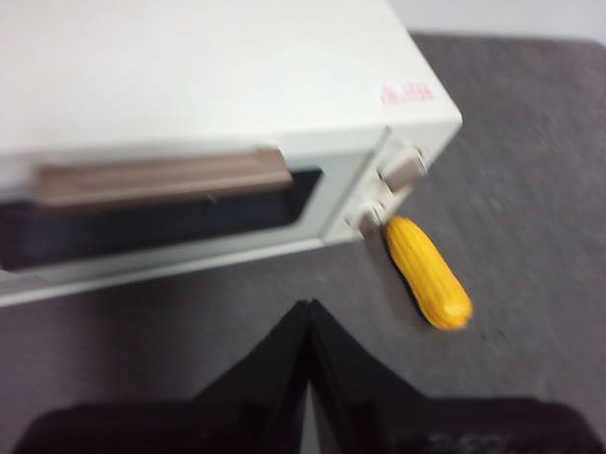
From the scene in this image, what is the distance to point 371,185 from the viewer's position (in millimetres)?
368

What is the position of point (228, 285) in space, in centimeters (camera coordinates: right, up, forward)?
(-7.2, -5.7, 43.0)

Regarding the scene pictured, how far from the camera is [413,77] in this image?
1.099 ft

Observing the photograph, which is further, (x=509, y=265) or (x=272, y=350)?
(x=509, y=265)

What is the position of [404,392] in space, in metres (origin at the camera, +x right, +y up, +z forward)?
(0.018, -0.030, 0.080)

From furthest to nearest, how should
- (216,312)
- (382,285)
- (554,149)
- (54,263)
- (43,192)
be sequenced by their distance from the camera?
(554,149), (382,285), (216,312), (54,263), (43,192)

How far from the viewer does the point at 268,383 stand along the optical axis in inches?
3.32

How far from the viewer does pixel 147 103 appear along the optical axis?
0.852ft

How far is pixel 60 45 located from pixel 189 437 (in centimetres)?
28.7

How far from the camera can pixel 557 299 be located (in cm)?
52.4

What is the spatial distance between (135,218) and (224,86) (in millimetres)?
109

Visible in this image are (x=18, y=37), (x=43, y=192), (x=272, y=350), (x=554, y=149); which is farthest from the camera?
(x=554, y=149)

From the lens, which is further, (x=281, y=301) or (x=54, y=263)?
(x=281, y=301)

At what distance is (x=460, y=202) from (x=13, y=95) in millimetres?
488

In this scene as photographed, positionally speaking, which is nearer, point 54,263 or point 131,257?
point 54,263

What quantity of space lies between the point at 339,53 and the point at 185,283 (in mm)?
246

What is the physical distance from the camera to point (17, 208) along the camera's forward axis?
0.850ft

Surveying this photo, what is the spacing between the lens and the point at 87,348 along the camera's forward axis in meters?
0.369

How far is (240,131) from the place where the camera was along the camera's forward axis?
26.5 centimetres

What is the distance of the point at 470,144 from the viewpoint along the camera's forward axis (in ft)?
2.094

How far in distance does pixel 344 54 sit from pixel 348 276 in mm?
230

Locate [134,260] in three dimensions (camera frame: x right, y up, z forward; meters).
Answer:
(-0.134, -0.027, 0.357)

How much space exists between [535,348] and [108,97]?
473mm
